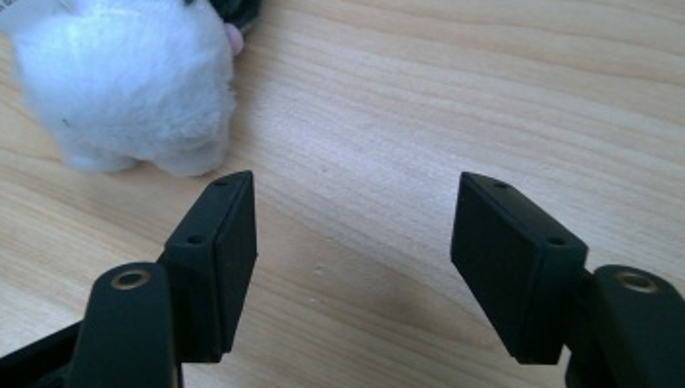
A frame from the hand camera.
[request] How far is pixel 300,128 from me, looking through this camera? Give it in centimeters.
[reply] 14.1cm from the camera.
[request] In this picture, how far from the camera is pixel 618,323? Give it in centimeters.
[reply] Its depth is about 6.1cm.
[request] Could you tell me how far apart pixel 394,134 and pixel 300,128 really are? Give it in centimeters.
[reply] The distance is about 3.2cm.
